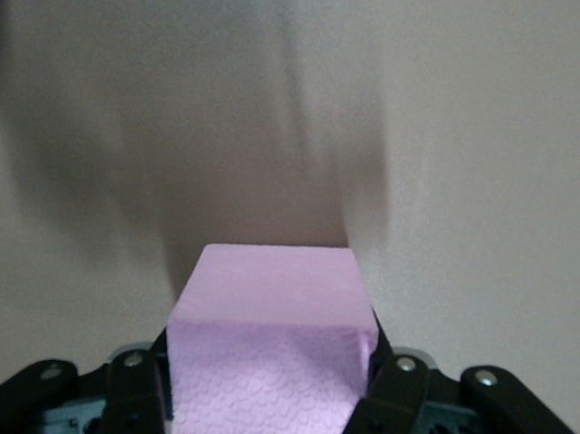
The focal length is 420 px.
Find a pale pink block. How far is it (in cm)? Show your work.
Position in the image: (273, 333)
Endpoints: (168, 339), (377, 339)
Span in the image = 377 - 168 = 209 px
Actual span ≈ 5.7 cm
Depth = focal length * actual span / span in the image = 420 * 5.7 / 209 = 11.5 cm
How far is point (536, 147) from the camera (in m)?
0.176
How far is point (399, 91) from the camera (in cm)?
16.7
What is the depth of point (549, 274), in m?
0.188
